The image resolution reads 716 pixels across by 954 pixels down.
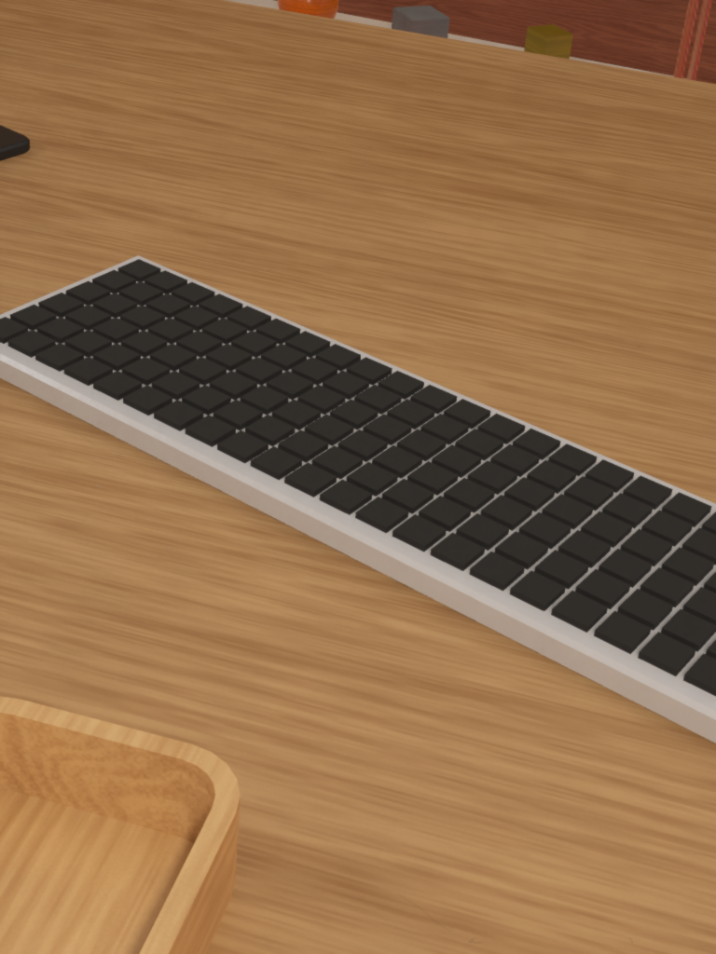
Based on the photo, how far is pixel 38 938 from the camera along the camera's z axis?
17.63 inches

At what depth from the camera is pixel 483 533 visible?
2.030ft

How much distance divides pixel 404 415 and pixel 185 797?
26.4 cm

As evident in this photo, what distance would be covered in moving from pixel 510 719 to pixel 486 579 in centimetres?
6.6

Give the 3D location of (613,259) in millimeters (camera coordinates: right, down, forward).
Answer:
(154, -131, 898)

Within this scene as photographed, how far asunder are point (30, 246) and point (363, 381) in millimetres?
244

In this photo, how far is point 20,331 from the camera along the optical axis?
2.392 ft

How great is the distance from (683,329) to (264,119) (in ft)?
1.207

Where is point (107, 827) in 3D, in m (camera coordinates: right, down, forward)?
(-0.081, 0.114, 0.486)

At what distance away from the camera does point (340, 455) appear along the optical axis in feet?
2.164

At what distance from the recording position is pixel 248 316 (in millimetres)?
761

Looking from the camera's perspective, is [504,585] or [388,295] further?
[388,295]

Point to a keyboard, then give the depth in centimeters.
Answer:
[392, 475], 64.9 centimeters

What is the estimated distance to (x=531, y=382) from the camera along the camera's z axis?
764 millimetres

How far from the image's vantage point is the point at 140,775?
476mm

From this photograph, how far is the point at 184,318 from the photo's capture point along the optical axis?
75.4cm

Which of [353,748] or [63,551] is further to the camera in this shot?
[63,551]

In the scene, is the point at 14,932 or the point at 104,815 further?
the point at 104,815
